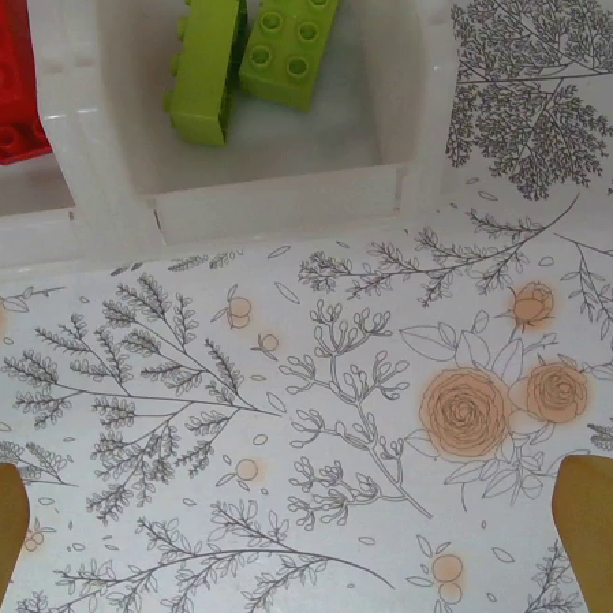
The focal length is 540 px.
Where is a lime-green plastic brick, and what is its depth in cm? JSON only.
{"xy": [279, 70], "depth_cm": 22.2}
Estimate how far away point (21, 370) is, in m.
0.232
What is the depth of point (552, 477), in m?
0.227
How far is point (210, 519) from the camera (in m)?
0.226
